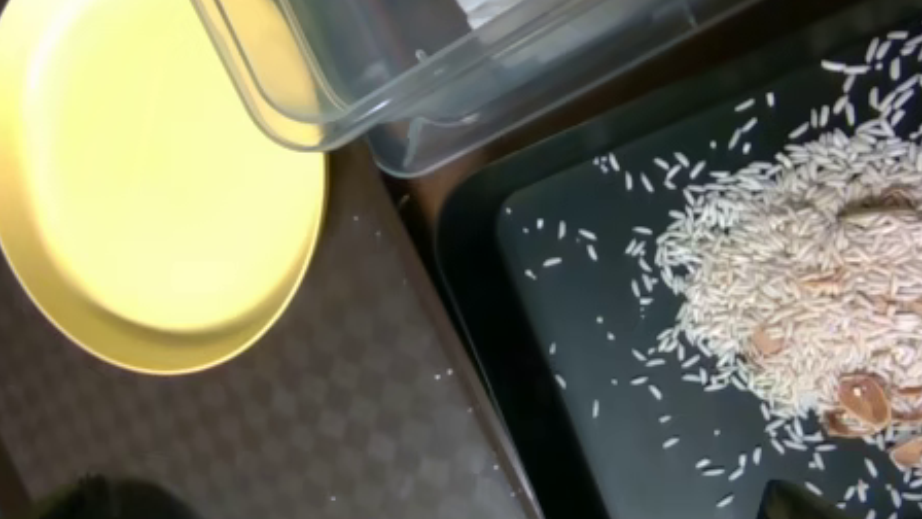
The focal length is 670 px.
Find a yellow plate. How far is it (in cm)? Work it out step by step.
Location: (157, 211)
Edges: (9, 3), (258, 336)
Span in the image = sqrt((258 - 9)^2 + (336 - 3)^2) = 416 px
Real span: about 18.7 cm
Distance from the camera = focal length * real span / span in the image = 670 * 18.7 / 416 = 30.1 cm
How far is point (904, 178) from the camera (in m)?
0.202
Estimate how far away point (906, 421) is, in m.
0.214
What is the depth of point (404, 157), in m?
0.257
